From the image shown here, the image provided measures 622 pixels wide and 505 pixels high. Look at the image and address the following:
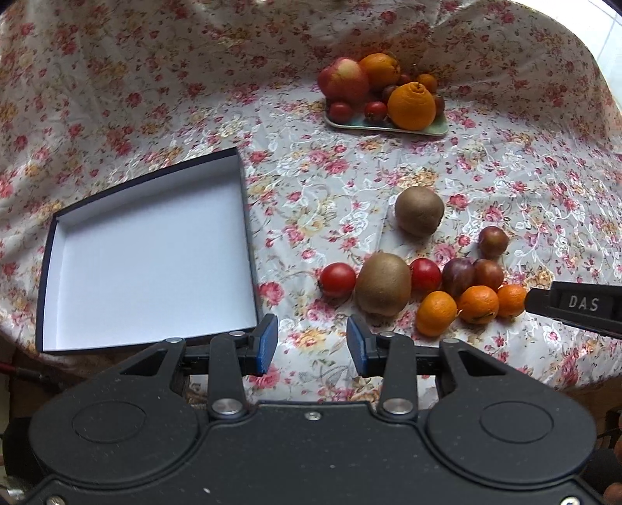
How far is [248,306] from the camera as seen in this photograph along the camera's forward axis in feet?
0.93

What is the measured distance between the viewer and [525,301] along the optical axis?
0.16 metres

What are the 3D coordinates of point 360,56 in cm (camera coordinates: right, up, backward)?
(7.6, 32.4, -39.5)

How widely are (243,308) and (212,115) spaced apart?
0.33m

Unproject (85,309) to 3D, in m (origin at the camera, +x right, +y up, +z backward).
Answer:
(-0.299, -0.074, -0.288)

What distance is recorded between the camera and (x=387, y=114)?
0.37 meters

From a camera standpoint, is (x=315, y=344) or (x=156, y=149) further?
(x=156, y=149)

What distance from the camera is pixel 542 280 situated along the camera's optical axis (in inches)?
10.69

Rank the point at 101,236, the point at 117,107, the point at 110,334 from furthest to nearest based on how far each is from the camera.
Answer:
the point at 117,107, the point at 101,236, the point at 110,334

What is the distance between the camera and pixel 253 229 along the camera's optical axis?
32.1cm

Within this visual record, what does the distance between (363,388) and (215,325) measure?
0.512 ft

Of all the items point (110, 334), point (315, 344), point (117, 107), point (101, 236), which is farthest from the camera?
point (117, 107)

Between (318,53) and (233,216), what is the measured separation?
1.039 ft

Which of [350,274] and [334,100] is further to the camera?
[334,100]

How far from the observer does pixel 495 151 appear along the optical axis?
1.168 ft

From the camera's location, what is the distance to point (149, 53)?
334 mm

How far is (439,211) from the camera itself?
27.8 centimetres

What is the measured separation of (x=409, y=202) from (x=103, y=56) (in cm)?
51.1

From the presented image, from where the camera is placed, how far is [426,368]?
9.1 centimetres

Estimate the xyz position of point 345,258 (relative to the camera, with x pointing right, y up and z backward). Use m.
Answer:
(0.032, -0.006, -0.300)

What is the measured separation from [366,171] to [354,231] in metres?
0.09

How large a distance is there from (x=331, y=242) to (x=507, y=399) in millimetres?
261

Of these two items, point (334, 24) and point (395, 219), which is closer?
point (395, 219)
